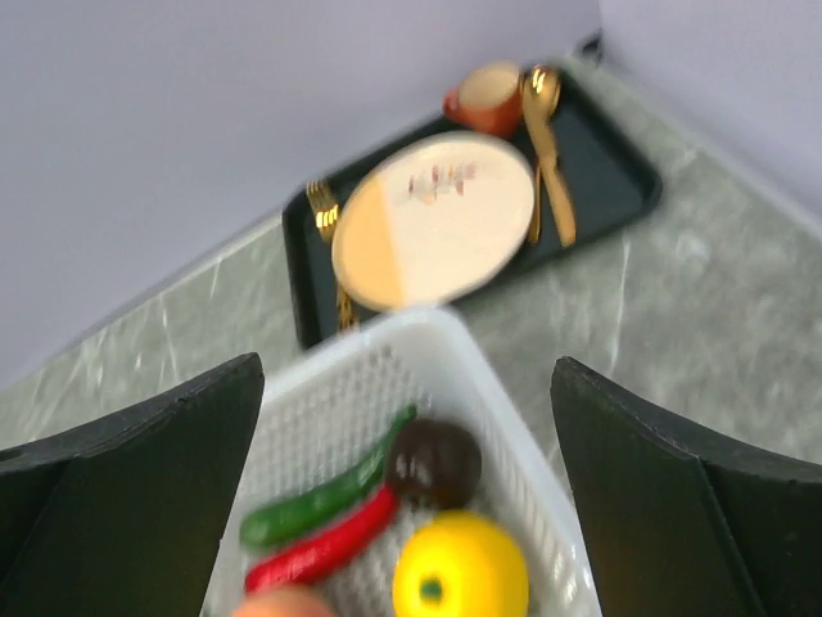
<question>Is the gripper to the left of the green pepper at (280, 521) in the image?</question>
<answer>no</answer>
<question>Is the basket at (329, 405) to the gripper's left or to its right?</question>
<answer>left</answer>
<question>How far is it, along the gripper's heading, from the fingertips to the basket? (in centimetres) Number only.</question>
<answer>9.1</answer>
<question>What is the projected distance from the fingertips to the green pepper at (280, 521) along the approach direction? (in centimetres) Number only.</question>
<answer>2.9</answer>
